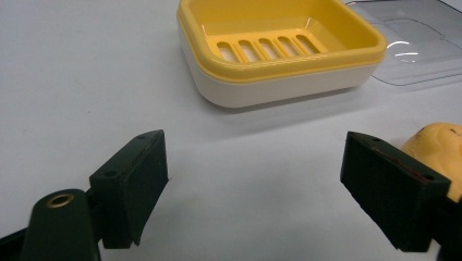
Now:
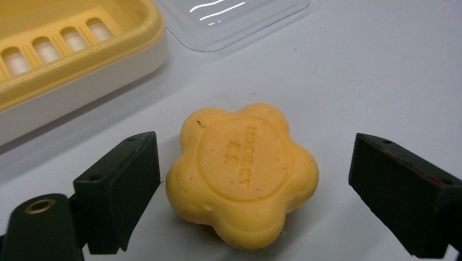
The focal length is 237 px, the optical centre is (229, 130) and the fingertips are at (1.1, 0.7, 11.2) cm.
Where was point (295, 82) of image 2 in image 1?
out of view
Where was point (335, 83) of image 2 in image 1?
out of view
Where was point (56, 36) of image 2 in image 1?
[275, 40]
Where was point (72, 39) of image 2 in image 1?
[284, 46]
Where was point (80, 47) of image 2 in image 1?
[292, 53]
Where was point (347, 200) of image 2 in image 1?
out of view
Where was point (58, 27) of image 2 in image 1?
[276, 35]
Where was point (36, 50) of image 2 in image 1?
[261, 47]
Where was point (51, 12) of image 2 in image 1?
[275, 23]
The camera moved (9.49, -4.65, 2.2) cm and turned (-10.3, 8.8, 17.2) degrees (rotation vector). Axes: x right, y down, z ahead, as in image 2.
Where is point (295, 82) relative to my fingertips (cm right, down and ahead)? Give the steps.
In image 1: out of view, so can't triangulate
Depth ≈ 16.1 cm
Right of the camera = (x − centre x) × depth / focal length = (295 − 229) × 16.1 / 237 = 4.5 cm
Down from the camera = (y − centre y) × depth / focal length = (82 − 130) × 16.1 / 237 = -3.3 cm
Offset = (right, down, depth) − fingertips = (4.5, -3.3, 16.1) − (1.1, 0.7, 11.2) = (3.4, -4.0, 4.9) cm
Is that point where the fingertips would close? no
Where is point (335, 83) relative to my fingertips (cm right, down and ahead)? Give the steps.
In image 1: out of view, so can't triangulate
Depth ≈ 16.3 cm
Right of the camera = (x − centre x) × depth / focal length = (335 − 229) × 16.3 / 237 = 7.3 cm
Down from the camera = (y − centre y) × depth / focal length = (83 − 130) × 16.3 / 237 = -3.2 cm
Offset = (right, down, depth) − fingertips = (7.3, -3.2, 16.3) − (1.1, 0.7, 11.2) = (6.2, -3.9, 5.1) cm
Is that point where the fingertips would close? no
